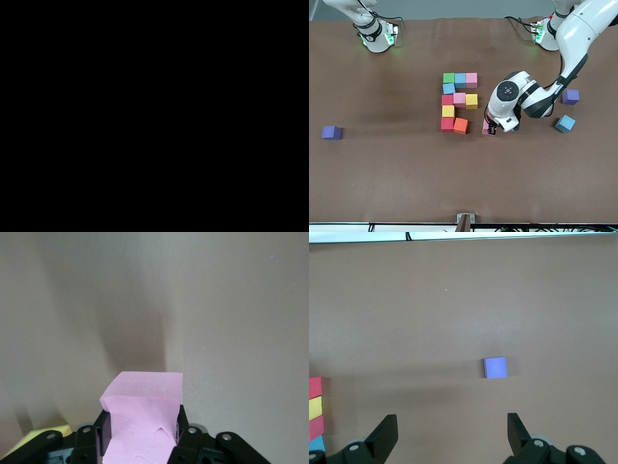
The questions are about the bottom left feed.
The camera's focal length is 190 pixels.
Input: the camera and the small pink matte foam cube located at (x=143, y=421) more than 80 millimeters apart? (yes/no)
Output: Yes
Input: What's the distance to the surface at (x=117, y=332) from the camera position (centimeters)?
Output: Roughly 24.0 centimeters
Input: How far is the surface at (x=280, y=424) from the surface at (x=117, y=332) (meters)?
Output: Roughly 0.261 meters
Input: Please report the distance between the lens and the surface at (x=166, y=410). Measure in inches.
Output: Roughly 5.1 inches
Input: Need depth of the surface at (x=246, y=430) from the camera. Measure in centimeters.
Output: Roughly 26.6 centimeters
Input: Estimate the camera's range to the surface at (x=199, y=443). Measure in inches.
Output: Roughly 4.1 inches
